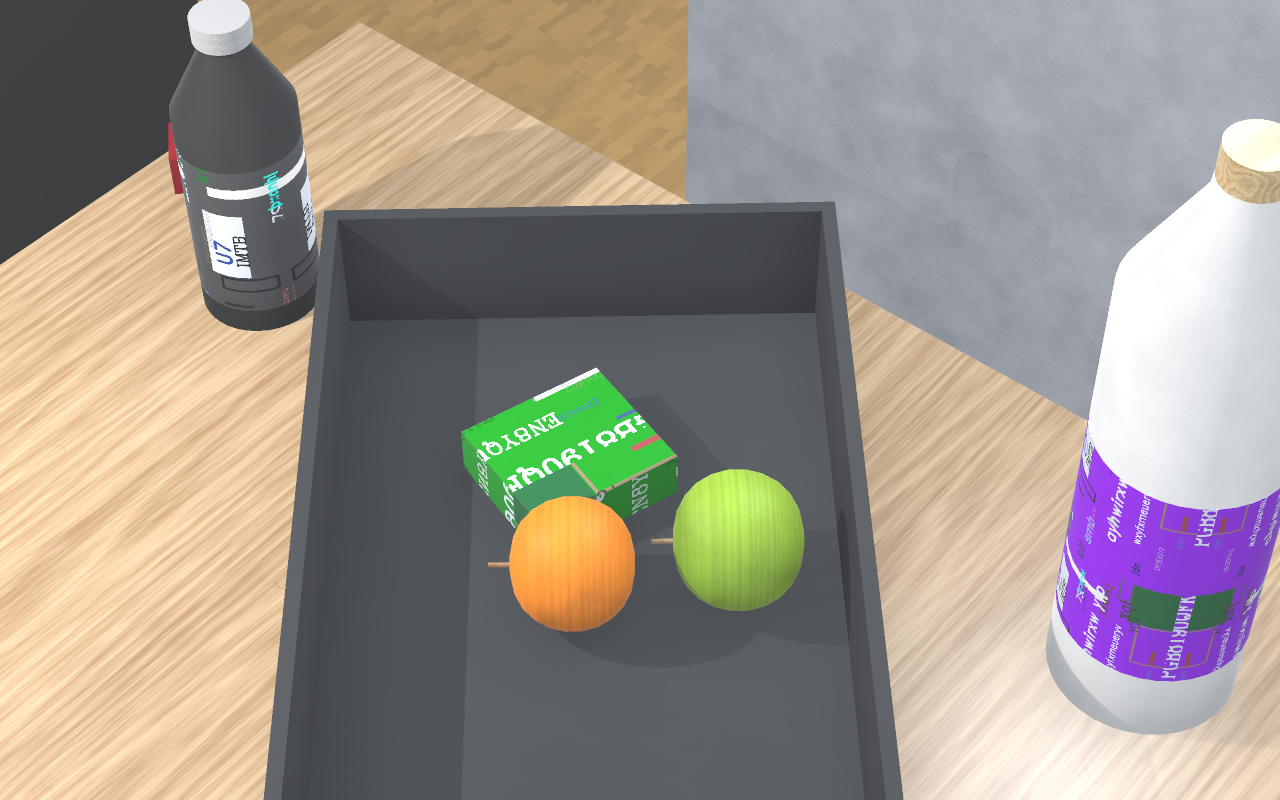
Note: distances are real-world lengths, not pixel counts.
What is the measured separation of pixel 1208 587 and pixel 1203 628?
0.093ft

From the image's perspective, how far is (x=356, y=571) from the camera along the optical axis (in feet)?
3.800

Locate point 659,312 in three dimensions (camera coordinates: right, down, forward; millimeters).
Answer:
(10, -46, 1277)

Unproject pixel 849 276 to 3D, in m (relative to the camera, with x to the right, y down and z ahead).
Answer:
(0.159, -0.094, 1.832)

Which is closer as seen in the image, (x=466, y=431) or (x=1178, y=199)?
(x=466, y=431)

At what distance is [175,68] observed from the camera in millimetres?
1607

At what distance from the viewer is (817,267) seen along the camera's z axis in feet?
4.119

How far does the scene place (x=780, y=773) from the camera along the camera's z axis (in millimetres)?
1077

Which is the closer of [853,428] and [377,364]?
[853,428]

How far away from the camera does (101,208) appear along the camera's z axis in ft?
4.407

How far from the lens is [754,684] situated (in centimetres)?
111.1

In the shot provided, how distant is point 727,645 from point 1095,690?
0.170 metres

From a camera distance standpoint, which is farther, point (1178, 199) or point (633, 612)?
point (1178, 199)

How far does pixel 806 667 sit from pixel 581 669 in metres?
0.104

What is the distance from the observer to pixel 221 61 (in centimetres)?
117.0

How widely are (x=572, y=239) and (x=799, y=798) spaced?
12.86 inches

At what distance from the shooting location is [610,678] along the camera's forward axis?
111.4cm
